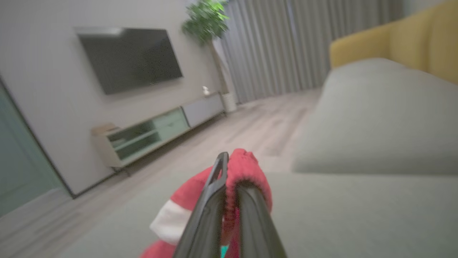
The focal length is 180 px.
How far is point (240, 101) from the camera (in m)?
4.207
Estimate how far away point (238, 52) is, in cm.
374.5
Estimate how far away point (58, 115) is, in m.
1.620
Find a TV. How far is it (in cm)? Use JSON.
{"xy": [131, 55], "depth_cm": 212.2}
